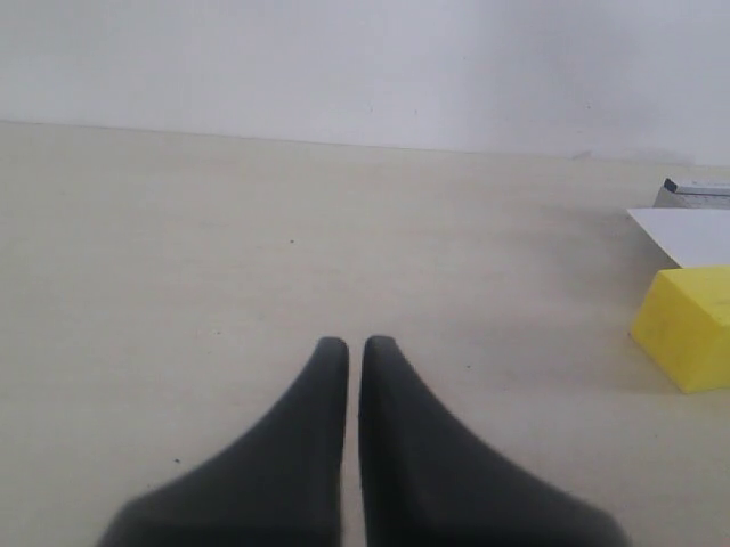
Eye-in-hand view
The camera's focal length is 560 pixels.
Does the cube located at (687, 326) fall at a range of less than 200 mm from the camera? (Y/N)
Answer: N
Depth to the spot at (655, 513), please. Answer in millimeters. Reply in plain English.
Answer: Roughly 304 mm from the viewpoint.
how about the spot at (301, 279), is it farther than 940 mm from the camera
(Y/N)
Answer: N
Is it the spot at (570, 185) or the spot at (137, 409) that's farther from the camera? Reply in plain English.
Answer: The spot at (570, 185).
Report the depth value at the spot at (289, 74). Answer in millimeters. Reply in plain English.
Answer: The depth is 639 mm.
